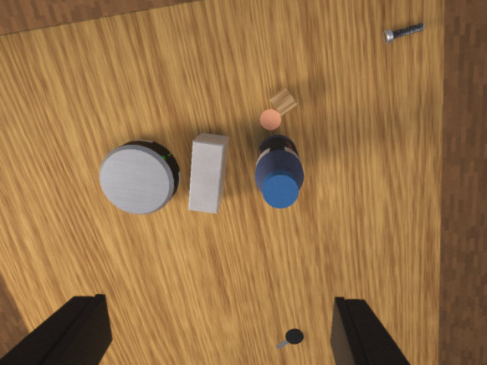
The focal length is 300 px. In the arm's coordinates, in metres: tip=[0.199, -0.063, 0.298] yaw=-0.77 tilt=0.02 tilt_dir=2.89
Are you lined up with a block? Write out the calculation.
Block: pixel (284, 101)
Where the gripper would land: (261, 122)
Gap right in the picture ≈ 0.025 m
Gap up in the picture ≈ 0.026 m
Picture right, in the arm's axes = (cos(yaw), sin(yaw)) = (cos(-0.77), sin(-0.77)) = (0.718, -0.696)
Picture up, in the arm's axes = (-sin(yaw), cos(yaw)) = (0.696, 0.718)
Move = gap right × picture right + gap up × picture up = 0.025 × (0.718, -0.696) + 0.026 × (0.696, 0.718) = (0.036, 0.001) m
Target = tip + move = (0.199, -0.063) + (0.036, 0.001) = (0.235, -0.062) m
Distance to move = √(0.036² + 0.001²) = 0.036 m
Lined up (within 0.02 m)? 0.036 ≥ 0.02, so no
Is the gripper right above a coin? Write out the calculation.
Coin: pixel (270, 119)
Where the gripper would land: (261, 122)
Gap right in the picture ≈ 0.012 m
Gap up in the picture ≈ 0.003 m
Picture right, in the arm's axes = (cos(yaw), sin(yaw)) = (cos(-0.77), sin(-0.77)) = (0.718, -0.696)
Picture up, in the arm's axes = (-sin(yaw), cos(yaw)) = (0.696, 0.718)
Move = gap right × picture right + gap up × picture up = 0.012 × (0.718, -0.696) + 0.003 × (0.696, 0.718) = (0.011, -0.006) m
Target = tip + move = (0.199, -0.063) + (0.011, -0.006) = (0.210, -0.069) m
Distance to move = √(0.011² + (-0.006)²) = 0.013 m
Lined up (within 0.02 m)? 0.013 < 0.02, so yes
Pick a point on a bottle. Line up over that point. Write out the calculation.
Bottle: pixel (279, 172)
Where the gripper would land: (261, 122)
Gap right in the picture ≈ 0.019 m
Gap up in the picture ≈ -0.023 m
Picture right, in the arm's axes = (cos(yaw), sin(yaw)) = (cos(-0.77), sin(-0.77)) = (0.718, -0.696)
Picture up, in the arm's axes = (-sin(yaw), cos(yaw)) = (0.696, 0.718)
Move = gap right × picture right + gap up × picture up = 0.019 × (0.718, -0.696) + (-0.023) × (0.696, 0.718) = (-0.002, -0.030) m
Target = tip + move = (0.199, -0.063) + (-0.002, -0.030) = (0.197, -0.093) m
Distance to move = √((-0.002)² + (-0.030)²) = 0.030 m
Lined up before moving (within 0.02 m)? 0.030 ≥ 0.02, so no
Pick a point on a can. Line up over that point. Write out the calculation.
Can: pixel (140, 177)
Where the gripper would land: (261, 122)
Gap right in the picture ≈ -0.133 m
Gap up in the picture ≈ -0.059 m
Picture right, in the arm's axes = (cos(yaw), sin(yaw)) = (cos(-0.77), sin(-0.77)) = (0.718, -0.696)
Picture up, in the arm's axes = (-sin(yaw), cos(yaw)) = (0.696, 0.718)
Move = gap right × picture right + gap up × picture up = -0.133 × (0.718, -0.696) + (-0.059) × (0.696, 0.718) = (-0.137, 0.050) m
Target = tip + move = (0.199, -0.063) + (-0.137, 0.050) = (0.062, -0.013) m
Distance to move = √((-0.137)² + 0.050²) = 0.146 m
Lined up before moving (within 0.02 m)? 0.146 ≥ 0.02, so no
